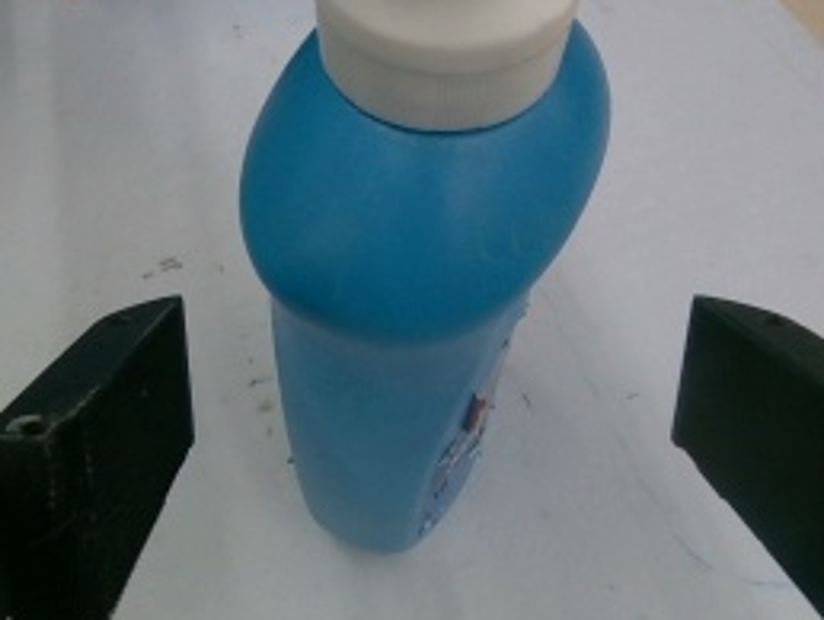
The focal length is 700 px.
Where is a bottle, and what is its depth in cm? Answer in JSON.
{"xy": [423, 155], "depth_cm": 8.7}
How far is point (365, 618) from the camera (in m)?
0.217
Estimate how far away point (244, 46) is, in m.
0.349
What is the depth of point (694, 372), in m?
0.099
